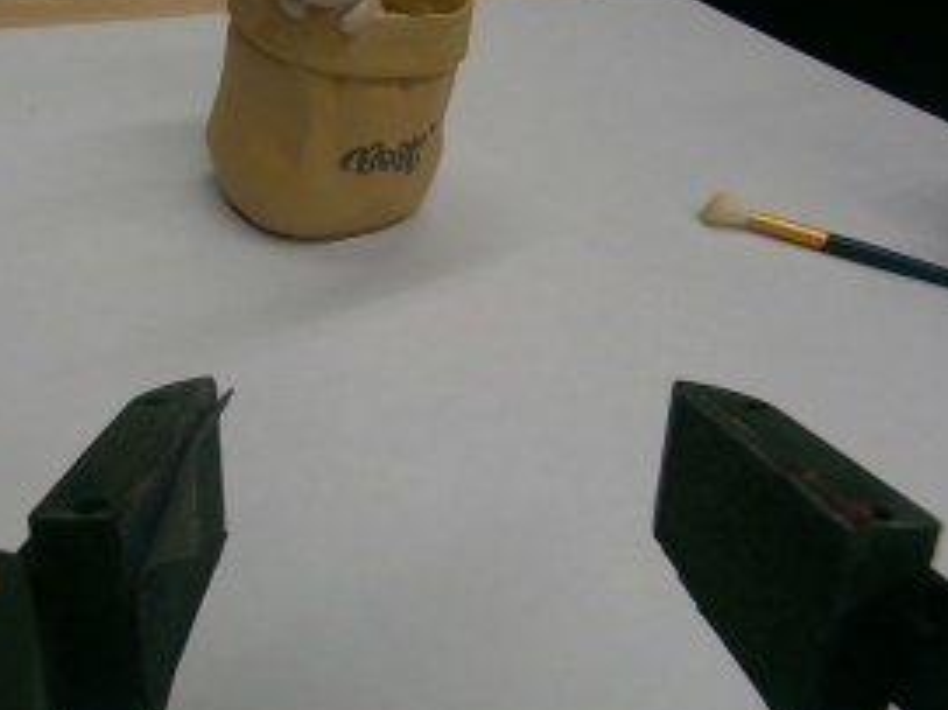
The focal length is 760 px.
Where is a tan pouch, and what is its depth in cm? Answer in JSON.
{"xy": [334, 96], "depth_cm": 23.1}
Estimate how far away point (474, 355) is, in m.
0.242
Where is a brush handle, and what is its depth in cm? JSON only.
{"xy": [844, 250], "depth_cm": 33.7}
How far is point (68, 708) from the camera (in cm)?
7.2
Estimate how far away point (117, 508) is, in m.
0.069
